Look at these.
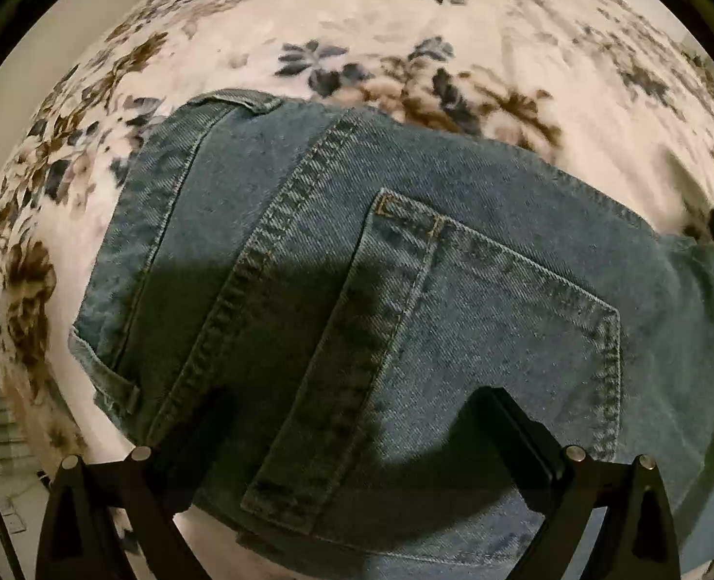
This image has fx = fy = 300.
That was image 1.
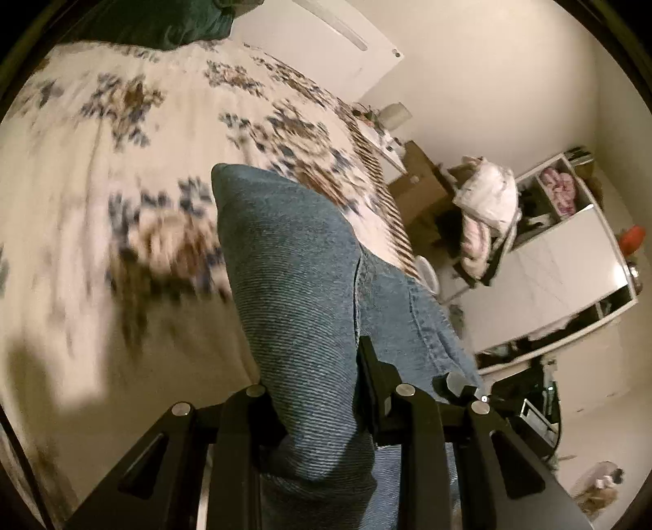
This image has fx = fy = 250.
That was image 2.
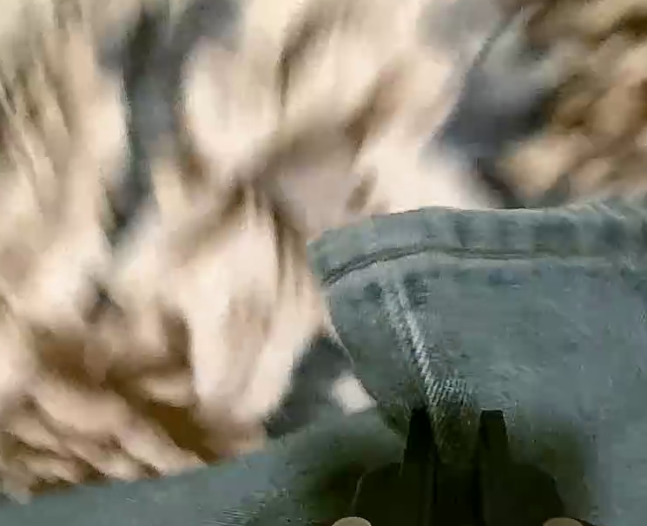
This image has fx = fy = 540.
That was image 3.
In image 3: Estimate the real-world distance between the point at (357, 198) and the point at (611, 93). 10.1 cm.
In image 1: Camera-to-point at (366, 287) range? 10.4 cm.
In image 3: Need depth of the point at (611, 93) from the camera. 16.7 cm.
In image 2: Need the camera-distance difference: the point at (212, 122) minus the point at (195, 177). 6.4 cm.
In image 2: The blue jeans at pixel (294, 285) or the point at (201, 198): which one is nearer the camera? The blue jeans at pixel (294, 285).
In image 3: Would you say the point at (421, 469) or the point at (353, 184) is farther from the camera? The point at (353, 184).
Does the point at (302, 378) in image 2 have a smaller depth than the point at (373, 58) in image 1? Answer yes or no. Yes.
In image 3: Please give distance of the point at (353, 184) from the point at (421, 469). 10.8 cm.
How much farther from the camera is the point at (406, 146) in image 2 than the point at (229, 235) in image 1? 143.0 cm.
